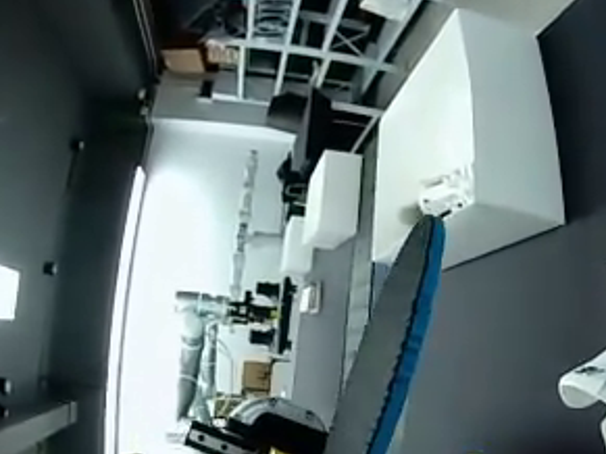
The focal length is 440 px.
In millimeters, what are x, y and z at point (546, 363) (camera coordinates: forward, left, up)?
(464, -305, -158)

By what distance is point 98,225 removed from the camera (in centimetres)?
467.6

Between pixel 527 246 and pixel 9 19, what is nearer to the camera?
pixel 527 246

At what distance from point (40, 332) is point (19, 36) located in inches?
121.98

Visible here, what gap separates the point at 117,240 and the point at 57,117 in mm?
1577

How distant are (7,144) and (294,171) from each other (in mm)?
2752

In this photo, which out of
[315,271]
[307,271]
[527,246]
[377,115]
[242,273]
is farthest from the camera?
[242,273]

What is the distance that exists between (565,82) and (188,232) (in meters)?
4.649

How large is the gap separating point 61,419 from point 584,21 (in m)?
5.019

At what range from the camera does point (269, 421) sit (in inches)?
10.25

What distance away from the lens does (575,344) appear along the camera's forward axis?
42.0cm

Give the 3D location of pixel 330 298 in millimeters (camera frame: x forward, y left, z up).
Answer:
(1846, -116, -305)

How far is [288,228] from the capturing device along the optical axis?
2.831 meters

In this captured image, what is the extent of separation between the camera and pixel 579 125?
466 mm

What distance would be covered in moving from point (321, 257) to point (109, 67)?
3.738 m

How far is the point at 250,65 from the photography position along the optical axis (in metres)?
4.973

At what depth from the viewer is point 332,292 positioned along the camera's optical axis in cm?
182.7

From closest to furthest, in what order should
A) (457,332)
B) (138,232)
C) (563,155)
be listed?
(563,155)
(457,332)
(138,232)

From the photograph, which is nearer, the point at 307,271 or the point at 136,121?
the point at 307,271

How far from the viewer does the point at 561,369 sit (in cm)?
43.5

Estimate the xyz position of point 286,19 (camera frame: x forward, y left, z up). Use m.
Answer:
(3.623, 0.148, 1.876)

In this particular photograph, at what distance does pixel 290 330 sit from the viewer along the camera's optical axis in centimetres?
388.1
